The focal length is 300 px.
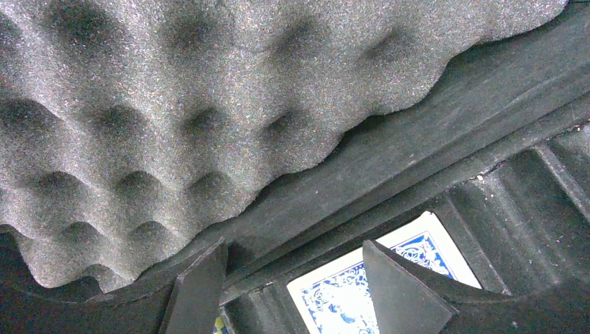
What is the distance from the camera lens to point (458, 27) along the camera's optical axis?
0.353 ft

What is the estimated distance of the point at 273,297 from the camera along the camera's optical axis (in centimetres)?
19.0

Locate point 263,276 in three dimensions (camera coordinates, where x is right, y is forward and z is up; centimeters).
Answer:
(-2.0, 16.4, -5.8)

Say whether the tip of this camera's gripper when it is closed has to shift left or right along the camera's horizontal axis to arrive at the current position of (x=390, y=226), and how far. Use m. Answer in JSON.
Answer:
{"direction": "right", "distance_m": 0.047}

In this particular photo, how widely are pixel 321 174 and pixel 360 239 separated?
0.140ft

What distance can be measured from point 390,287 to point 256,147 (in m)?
0.08

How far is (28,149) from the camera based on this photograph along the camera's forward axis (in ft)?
0.40

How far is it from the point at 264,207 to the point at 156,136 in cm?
5.8

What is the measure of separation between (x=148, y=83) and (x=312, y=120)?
0.210 feet

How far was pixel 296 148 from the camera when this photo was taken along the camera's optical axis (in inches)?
5.33

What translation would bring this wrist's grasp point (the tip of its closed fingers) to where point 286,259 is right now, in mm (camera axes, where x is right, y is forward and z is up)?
(-5, 12, -11)

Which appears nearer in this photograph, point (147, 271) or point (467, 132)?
point (467, 132)

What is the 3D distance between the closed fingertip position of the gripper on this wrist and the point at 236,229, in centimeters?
3.1

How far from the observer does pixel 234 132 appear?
0.419 feet

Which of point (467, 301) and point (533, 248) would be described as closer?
point (467, 301)

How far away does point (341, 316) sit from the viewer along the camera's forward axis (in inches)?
6.34

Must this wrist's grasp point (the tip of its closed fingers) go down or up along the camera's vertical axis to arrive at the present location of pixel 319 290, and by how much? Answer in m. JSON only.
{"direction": "down", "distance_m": 0.030}

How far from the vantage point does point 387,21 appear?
0.343 ft

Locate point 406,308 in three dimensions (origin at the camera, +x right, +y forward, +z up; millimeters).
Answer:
(31, 89, -41)

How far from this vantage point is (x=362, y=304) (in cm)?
15.7

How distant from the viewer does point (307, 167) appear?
0.14 metres

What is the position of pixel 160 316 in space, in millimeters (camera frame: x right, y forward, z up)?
(-33, 71, -35)

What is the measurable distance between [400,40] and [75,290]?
8.49 inches

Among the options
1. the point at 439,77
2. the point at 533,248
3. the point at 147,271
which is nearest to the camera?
the point at 439,77

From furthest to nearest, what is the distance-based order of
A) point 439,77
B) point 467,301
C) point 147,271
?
1. point 147,271
2. point 439,77
3. point 467,301

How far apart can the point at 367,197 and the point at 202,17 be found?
0.304 ft

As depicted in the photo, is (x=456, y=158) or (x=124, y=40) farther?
(x=456, y=158)
